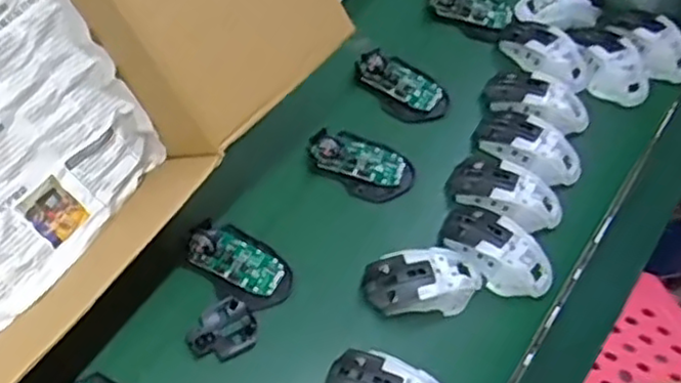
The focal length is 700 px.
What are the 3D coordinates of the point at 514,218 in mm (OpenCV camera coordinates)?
(167, 30, 727)

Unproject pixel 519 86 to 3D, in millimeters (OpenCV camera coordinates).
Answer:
(193, -113, 838)

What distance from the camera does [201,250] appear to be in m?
0.676

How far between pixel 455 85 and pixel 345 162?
18.1 cm

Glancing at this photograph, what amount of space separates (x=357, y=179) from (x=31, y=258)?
352mm

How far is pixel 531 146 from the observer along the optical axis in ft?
2.566

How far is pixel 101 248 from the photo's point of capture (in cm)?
61.9

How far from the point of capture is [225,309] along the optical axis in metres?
0.655

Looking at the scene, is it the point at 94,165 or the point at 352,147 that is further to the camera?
the point at 352,147

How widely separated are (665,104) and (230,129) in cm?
56.6

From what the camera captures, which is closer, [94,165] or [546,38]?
[94,165]

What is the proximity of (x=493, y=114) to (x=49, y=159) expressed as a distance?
0.493 metres

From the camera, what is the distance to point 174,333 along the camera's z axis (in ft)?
2.320

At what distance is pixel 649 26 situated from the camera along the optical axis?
0.914 meters

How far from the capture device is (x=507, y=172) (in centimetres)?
75.1

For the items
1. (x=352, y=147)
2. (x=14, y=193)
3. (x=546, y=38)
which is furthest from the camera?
(x=546, y=38)

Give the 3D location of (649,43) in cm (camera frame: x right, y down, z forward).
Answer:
(34.4, -16.3, 88.1)

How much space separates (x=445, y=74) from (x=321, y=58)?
0.269 meters

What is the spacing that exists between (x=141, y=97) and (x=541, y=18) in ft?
1.733

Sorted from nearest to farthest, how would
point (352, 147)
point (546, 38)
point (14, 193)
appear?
point (14, 193) → point (352, 147) → point (546, 38)

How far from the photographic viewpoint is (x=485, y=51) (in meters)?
0.894

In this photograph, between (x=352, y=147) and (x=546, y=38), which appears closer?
(x=352, y=147)

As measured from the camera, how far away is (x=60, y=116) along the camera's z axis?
0.584 meters
